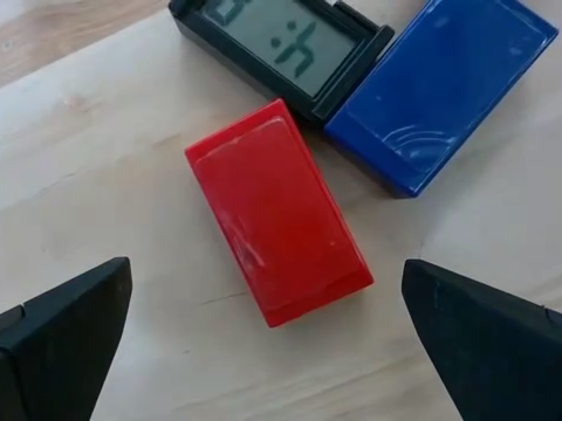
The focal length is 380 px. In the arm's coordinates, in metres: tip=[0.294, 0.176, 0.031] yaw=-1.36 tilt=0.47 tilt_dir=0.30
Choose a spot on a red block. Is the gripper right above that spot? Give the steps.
Red block: pixel (280, 228)
Where the gripper would land: (264, 279)
Gap right in the image ≈ 0.004 m
Gap up in the image ≈ 0.014 m
Image right, in the arm's axes = (cos(yaw), sin(yaw)) = (cos(-1.36), sin(-1.36)) = (0.209, -0.978)
Image up, in the arm's axes = (-sin(yaw), cos(yaw)) = (0.978, 0.209)
Move = gap right * image right + gap up * image up = 0.004 * (0.209, -0.978) + 0.014 * (0.978, 0.209) = (0.015, -0.001) m
New position = tip + move = (0.294, 0.176) + (0.015, -0.001) = (0.309, 0.175) m
Length of the move = sqrt(0.015^2 + (-0.001)^2) = 0.015 m
Lined up (within 0.02 m)? 0.015 < 0.02, so yes
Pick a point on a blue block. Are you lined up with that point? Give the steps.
Blue block: pixel (438, 87)
Where the gripper would land: (264, 279)
Gap right in the image ≈ 0.048 m
Gap up in the image ≈ 0.054 m
Image right, in the arm's axes = (cos(yaw), sin(yaw)) = (cos(-1.36), sin(-1.36)) = (0.209, -0.978)
Image up, in the arm's axes = (-sin(yaw), cos(yaw)) = (0.978, 0.209)
Move = gap right * image right + gap up * image up = 0.048 * (0.209, -0.978) + 0.054 * (0.978, 0.209) = (0.063, -0.036) m
New position = tip + move = (0.294, 0.176) + (0.063, -0.036) = (0.357, 0.140) m
Length of the move = sqrt(0.063^2 + (-0.036)^2) = 0.073 m
Lined up (within 0.02 m)? 0.073 >= 0.02, so no
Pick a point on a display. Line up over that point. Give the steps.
Display: pixel (292, 47)
Where the gripper would land: (264, 279)
Gap right in the image ≈ 0.009 m
Gap up in the image ≈ 0.070 m
Image right, in the arm's axes = (cos(yaw), sin(yaw)) = (cos(-1.36), sin(-1.36)) = (0.209, -0.978)
Image up, in the arm's axes = (-sin(yaw), cos(yaw)) = (0.978, 0.209)
Move = gap right * image right + gap up * image up = 0.009 * (0.209, -0.978) + 0.070 * (0.978, 0.209) = (0.070, 0.006) m
New position = tip + move = (0.294, 0.176) + (0.070, 0.006) = (0.364, 0.182) m
Length of the move = sqrt(0.070^2 + 0.006^2) = 0.070 m
Already lined up (within 0.02 m)? 0.070 >= 0.02, so no
